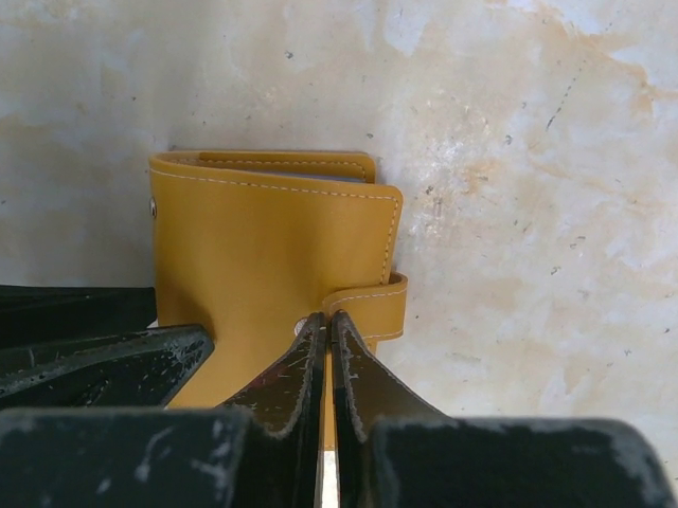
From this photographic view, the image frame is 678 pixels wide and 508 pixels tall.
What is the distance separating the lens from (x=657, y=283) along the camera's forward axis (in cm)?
18.1

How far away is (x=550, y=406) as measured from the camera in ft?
0.66

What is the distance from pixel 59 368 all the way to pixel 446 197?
12.7 cm

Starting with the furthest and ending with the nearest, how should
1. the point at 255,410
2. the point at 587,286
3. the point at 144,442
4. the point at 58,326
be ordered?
the point at 587,286 → the point at 58,326 → the point at 255,410 → the point at 144,442

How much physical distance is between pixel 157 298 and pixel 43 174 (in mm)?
56

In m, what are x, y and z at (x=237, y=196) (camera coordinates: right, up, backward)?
(-0.030, 0.017, -0.138)

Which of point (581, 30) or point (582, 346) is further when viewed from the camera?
point (582, 346)

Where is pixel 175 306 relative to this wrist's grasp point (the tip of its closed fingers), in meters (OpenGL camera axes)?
(-0.052, 0.004, -0.005)

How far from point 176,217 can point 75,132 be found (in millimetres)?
46

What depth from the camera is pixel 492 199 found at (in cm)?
16.4

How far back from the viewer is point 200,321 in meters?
0.15

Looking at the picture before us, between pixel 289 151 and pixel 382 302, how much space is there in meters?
0.06

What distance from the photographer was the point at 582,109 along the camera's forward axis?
0.15m

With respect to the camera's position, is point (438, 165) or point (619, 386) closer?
point (438, 165)

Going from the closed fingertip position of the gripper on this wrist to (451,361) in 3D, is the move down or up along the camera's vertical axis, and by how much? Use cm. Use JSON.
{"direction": "down", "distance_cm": 2.3}

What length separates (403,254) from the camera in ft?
0.56

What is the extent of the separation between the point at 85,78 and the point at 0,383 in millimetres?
95

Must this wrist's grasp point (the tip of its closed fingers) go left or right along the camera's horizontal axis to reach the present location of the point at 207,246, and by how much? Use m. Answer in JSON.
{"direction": "left", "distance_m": 0.038}

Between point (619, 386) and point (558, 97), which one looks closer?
point (558, 97)

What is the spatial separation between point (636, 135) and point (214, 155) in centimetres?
14.6

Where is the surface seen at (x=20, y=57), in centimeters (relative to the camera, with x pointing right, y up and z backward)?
(-9.7, 6.0, -14.0)

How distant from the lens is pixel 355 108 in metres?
0.15

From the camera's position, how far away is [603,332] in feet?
0.62

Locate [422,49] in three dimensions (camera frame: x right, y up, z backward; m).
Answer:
(0.026, 0.065, -0.145)

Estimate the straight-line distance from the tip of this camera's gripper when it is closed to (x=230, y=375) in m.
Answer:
0.04

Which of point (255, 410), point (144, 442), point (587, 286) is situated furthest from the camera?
point (587, 286)

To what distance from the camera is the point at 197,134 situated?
0.15 meters
